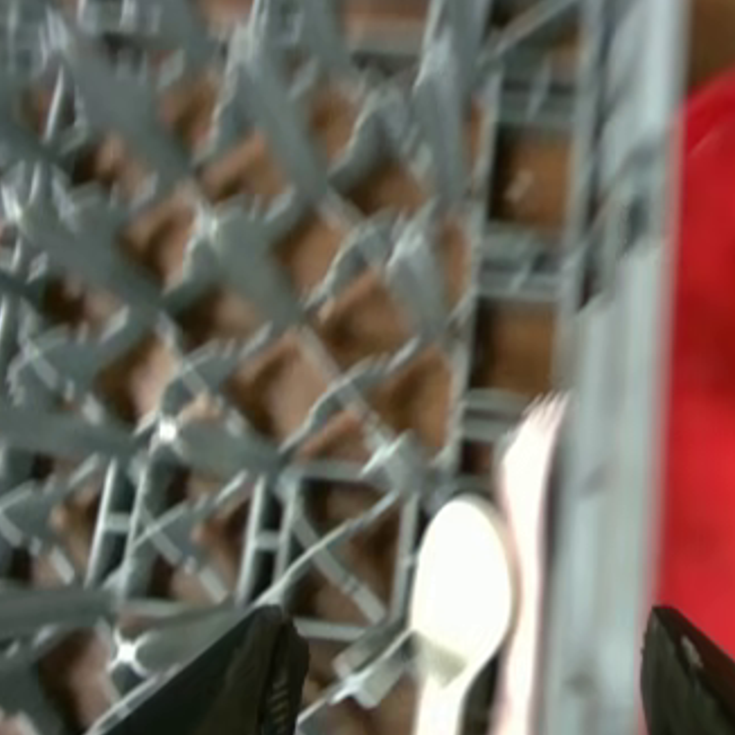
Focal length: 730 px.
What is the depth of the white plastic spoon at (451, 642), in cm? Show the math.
Actual size ≈ 2.7 cm
Endpoints: (412, 640), (498, 646)
Size in the image = sqrt((498 - 412)^2 + (646 - 640)^2) = 86 px
Distance from the camera = focal length * actual size / size in the image = 730 * 2.7 / 86 = 22.9 cm
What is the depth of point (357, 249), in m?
0.263
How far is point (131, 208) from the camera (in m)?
0.273
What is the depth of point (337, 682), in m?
0.230
